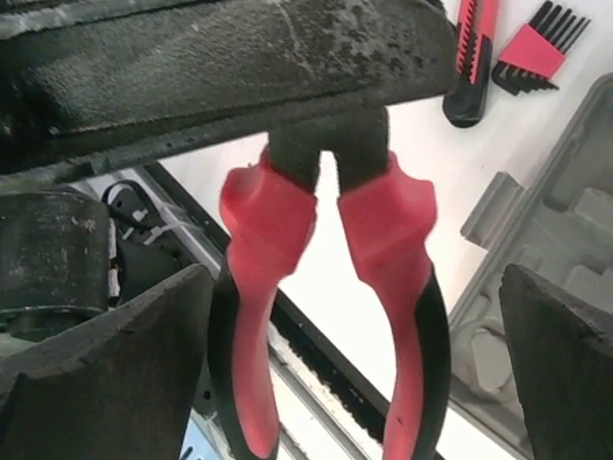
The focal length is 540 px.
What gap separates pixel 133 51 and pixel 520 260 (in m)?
0.25

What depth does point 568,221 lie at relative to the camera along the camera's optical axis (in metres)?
0.28

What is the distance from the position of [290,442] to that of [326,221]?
14.6 cm

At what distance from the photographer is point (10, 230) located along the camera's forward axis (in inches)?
11.86

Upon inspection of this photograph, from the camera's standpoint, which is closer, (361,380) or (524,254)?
(524,254)

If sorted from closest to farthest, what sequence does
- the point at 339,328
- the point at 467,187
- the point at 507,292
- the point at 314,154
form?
the point at 314,154 < the point at 507,292 < the point at 467,187 < the point at 339,328

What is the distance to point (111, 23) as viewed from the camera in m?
0.09

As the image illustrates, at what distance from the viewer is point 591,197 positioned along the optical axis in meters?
0.27

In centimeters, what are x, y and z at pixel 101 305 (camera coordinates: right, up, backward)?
(-11.5, -4.2, -31.6)

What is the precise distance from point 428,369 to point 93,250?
0.24 meters

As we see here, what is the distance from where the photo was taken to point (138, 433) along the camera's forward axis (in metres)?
0.10

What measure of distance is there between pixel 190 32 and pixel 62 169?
0.098 feet

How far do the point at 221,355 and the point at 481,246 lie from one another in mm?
190

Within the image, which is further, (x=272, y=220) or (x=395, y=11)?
(x=272, y=220)

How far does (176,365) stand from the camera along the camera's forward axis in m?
0.12

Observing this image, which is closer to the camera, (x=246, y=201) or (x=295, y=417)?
(x=246, y=201)

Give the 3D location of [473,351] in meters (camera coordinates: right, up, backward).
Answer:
(0.093, -0.068, -0.290)

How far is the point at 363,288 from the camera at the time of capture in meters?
0.34

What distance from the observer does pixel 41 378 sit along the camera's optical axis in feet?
0.26

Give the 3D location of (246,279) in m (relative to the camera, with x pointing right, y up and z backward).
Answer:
(-0.013, -0.011, -0.120)

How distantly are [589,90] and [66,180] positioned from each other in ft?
0.91

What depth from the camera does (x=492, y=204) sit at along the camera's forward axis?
274mm

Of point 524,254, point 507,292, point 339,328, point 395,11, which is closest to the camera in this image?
point 395,11
